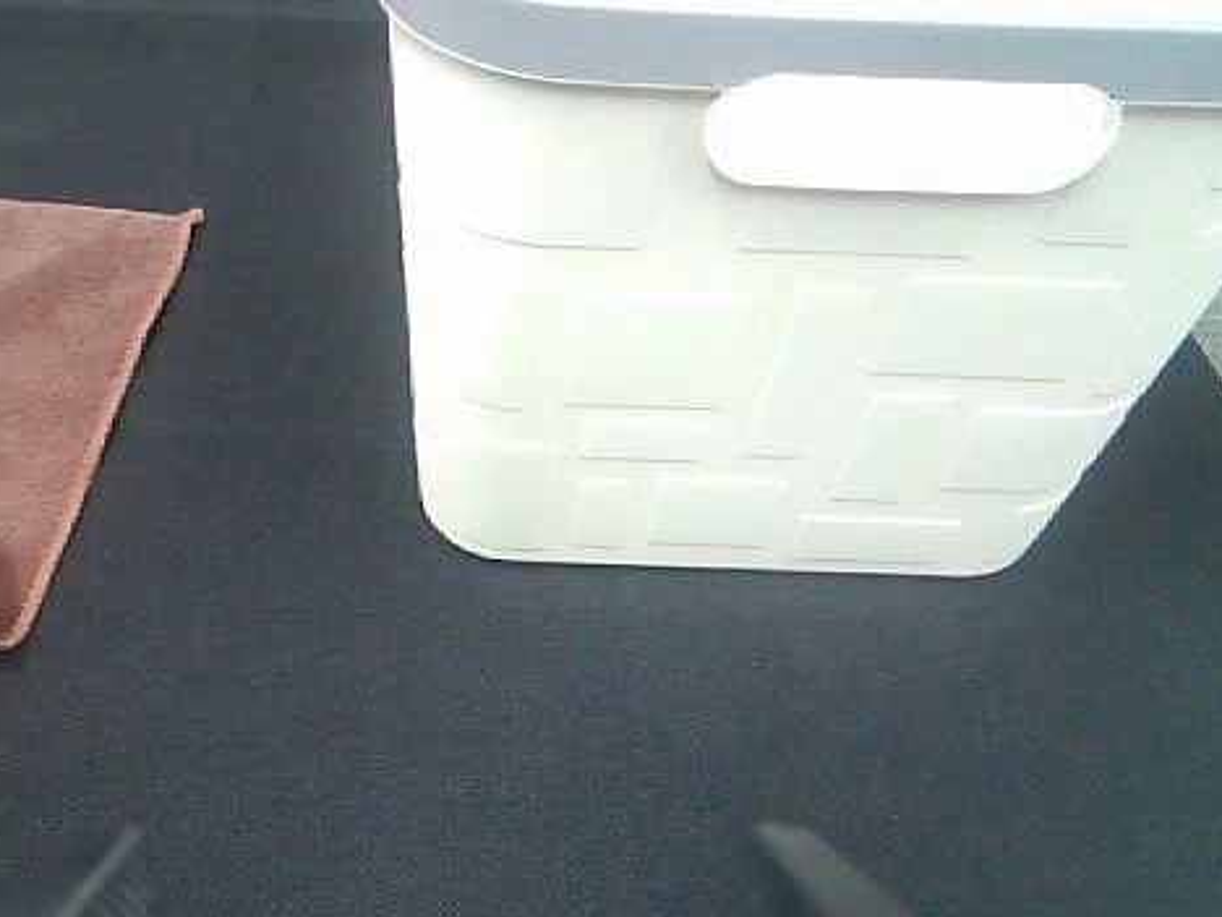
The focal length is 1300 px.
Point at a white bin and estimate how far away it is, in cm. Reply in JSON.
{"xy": [795, 286], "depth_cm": 33.9}
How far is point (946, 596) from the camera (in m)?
0.454
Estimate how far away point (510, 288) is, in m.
0.343
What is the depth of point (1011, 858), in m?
0.393
